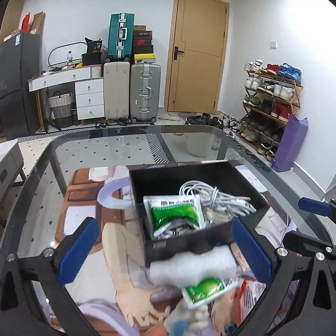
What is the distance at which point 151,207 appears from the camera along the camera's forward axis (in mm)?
214

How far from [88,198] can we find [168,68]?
7.528 feet

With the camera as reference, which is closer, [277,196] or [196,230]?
[196,230]

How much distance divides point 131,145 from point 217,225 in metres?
0.454

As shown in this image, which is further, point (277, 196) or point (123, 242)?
point (277, 196)

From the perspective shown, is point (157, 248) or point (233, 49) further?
point (233, 49)

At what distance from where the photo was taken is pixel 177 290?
151 millimetres

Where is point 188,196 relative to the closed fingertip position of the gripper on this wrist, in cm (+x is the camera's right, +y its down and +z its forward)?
(3.2, 0.5, 10.6)

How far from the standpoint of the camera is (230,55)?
195.7cm

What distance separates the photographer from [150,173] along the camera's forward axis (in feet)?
0.769

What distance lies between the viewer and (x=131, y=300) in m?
0.135

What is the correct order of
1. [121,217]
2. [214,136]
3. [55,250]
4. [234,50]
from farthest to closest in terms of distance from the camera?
1. [234,50]
2. [214,136]
3. [121,217]
4. [55,250]

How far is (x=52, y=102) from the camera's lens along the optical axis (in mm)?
1459

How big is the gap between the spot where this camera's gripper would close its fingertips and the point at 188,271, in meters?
0.071

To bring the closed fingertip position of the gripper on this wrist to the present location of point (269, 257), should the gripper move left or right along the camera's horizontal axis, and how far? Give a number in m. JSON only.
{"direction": "right", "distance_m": 0.055}

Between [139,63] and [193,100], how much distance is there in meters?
1.156

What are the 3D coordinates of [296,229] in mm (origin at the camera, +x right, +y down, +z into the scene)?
(268, 125, 232)

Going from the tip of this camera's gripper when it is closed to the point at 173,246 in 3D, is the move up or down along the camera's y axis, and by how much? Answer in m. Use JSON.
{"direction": "down", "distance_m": 0.045}

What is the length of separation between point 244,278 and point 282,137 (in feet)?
4.803

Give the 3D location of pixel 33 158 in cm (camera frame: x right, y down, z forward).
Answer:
(-123.2, -9.7, 107.1)

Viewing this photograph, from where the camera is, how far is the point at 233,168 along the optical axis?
25.8 centimetres

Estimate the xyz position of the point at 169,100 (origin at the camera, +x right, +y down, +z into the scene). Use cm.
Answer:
(1.6, -104.0, 230.1)

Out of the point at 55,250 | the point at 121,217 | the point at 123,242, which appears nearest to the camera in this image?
the point at 55,250

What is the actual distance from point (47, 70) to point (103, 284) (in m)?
2.392

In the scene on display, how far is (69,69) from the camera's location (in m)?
1.262

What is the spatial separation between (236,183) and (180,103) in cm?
237.2

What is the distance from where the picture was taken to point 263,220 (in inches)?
9.99
